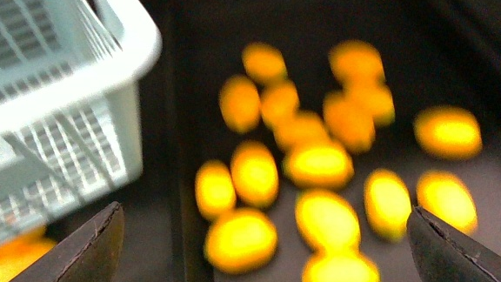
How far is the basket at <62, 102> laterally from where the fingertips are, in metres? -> From here, 0.096 metres to the left.
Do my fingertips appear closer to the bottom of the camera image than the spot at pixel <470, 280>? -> No.
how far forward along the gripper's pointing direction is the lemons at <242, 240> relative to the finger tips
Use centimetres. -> 22.9 centimetres along the approach axis.
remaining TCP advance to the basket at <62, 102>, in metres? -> 0.084 metres ahead.
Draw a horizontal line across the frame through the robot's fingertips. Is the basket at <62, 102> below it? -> No.
